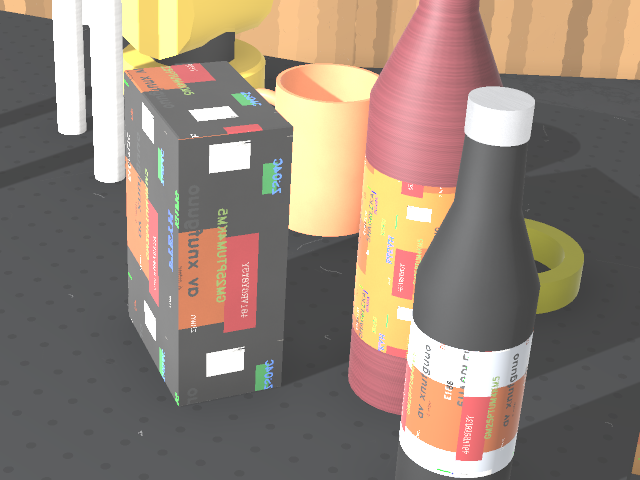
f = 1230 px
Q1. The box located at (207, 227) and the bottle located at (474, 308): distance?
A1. Approximately 174mm.

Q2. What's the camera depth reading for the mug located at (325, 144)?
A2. Approximately 890mm.

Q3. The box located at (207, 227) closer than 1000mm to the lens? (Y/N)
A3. Y.

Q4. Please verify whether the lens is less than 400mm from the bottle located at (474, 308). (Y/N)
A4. N.

